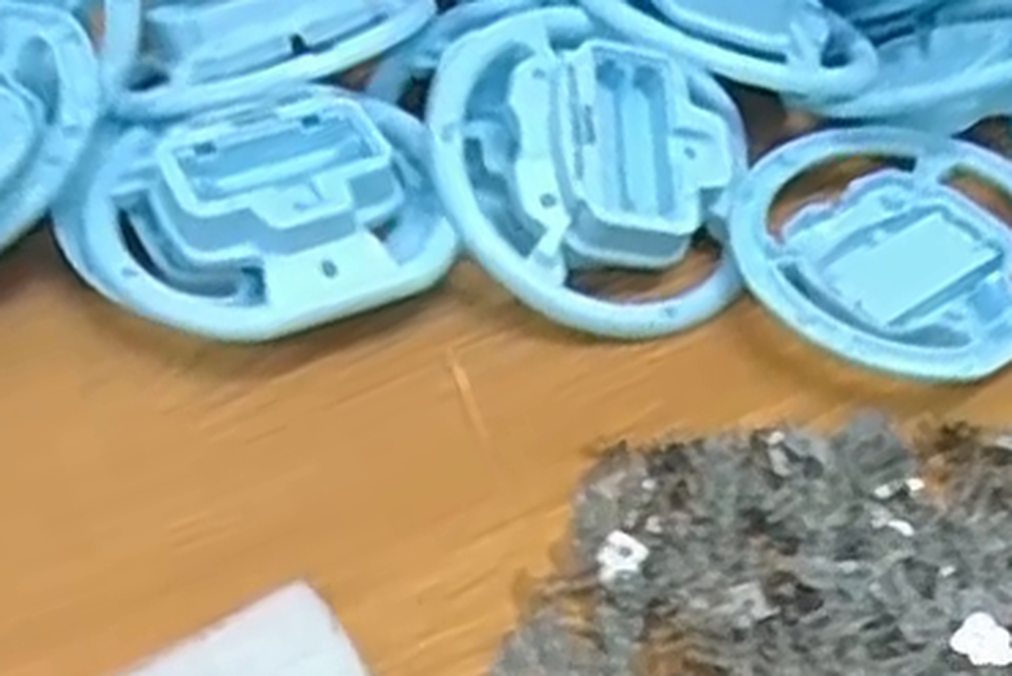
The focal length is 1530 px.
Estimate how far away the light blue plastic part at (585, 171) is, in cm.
44.4
